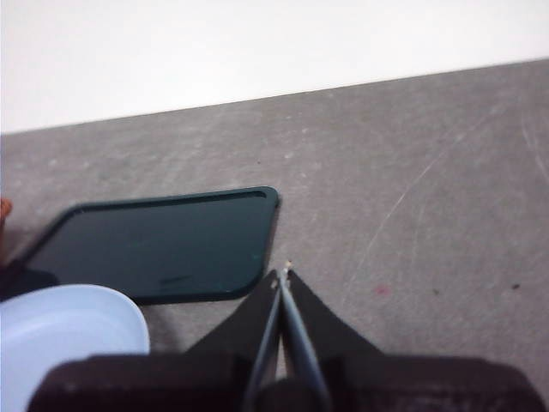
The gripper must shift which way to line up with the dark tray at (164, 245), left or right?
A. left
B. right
A. left

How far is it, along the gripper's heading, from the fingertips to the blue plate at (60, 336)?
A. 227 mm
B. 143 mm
B. 143 mm

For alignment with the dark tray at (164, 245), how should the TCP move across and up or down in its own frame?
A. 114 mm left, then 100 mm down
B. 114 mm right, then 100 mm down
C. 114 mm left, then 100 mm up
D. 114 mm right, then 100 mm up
A. 114 mm left, then 100 mm down

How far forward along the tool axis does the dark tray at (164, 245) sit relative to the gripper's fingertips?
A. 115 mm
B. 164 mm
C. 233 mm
C. 233 mm

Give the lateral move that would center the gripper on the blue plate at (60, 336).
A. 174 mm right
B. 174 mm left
B. 174 mm left

